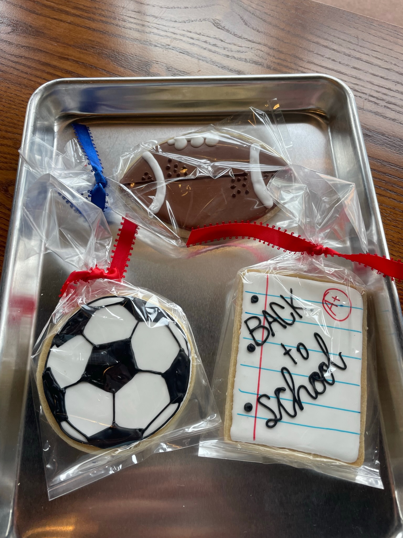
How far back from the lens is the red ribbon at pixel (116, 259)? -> 292 millimeters
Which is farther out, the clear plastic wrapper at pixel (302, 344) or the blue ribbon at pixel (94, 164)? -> The blue ribbon
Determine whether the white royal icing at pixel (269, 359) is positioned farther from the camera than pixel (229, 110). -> Nope
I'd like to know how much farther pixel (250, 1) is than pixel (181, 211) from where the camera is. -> 73 millimeters
